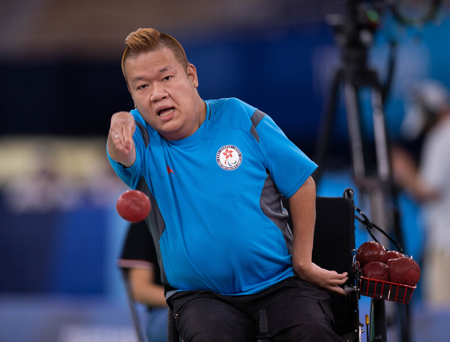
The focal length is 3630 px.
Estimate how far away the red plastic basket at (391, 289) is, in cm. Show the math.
Edges: (360, 285), (412, 295)
Real span ≈ 14.3 cm
Apparent span = √((412 - 360)² + (295 - 285)²) = 53 px
Depth = focal length × real span / apparent span = 3630 × 14.3 / 53 = 979.4 cm
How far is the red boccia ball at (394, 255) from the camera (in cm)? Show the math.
Edges: (385, 260), (404, 255)
Real span ≈ 5.3 cm
Apparent span = √((404 - 385)² + (260 - 255)²) = 20 px
Depth = focal length × real span / apparent span = 3630 × 5.3 / 20 = 962.0 cm
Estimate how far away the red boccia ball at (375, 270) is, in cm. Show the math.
Edges: (361, 271), (388, 271)
Real span ≈ 7.3 cm
Apparent span = 388 - 361 = 27 px
Depth = focal length × real span / apparent span = 3630 × 7.3 / 27 = 981.4 cm
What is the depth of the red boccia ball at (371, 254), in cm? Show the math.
Edges: (356, 254), (386, 254)
Real span ≈ 8.3 cm
Apparent span = 386 - 356 = 30 px
Depth = focal length × real span / apparent span = 3630 × 8.3 / 30 = 1004.3 cm
